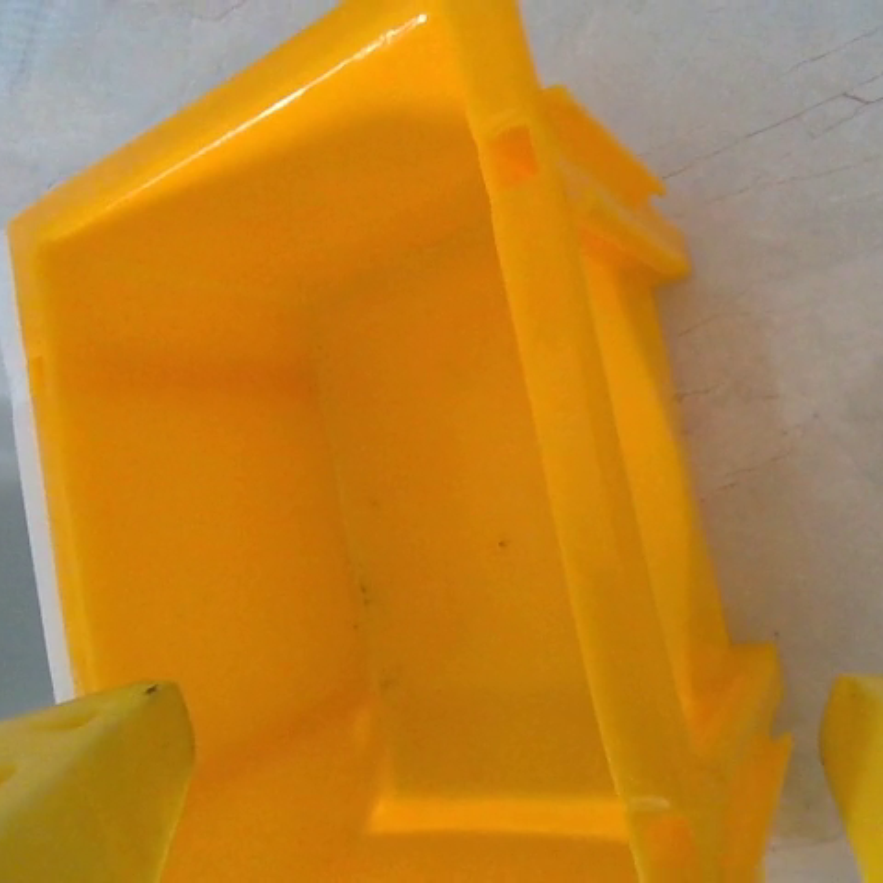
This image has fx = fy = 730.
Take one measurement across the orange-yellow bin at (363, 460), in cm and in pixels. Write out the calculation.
True span ≈ 12.9 cm
Edges: (49, 518), (671, 421)
Span in pixels = sqrt((671 - 49)^2 + (518 - 421)^2) = 630 px
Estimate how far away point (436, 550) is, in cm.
19.1
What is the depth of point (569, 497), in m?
0.092
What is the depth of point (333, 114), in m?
0.119
